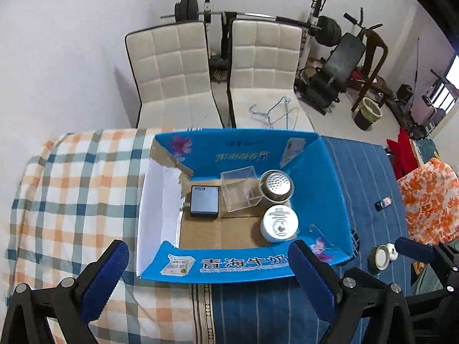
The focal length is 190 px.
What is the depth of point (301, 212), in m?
0.357
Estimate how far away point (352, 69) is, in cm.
114.6
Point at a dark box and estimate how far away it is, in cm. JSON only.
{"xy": [205, 201], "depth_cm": 36.4}
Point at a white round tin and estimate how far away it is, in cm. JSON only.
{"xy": [279, 224], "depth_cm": 32.9}
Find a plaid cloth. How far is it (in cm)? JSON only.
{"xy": [80, 190], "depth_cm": 41.2}
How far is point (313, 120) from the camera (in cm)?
144.5
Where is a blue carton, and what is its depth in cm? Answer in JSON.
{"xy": [238, 263], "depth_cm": 29.0}
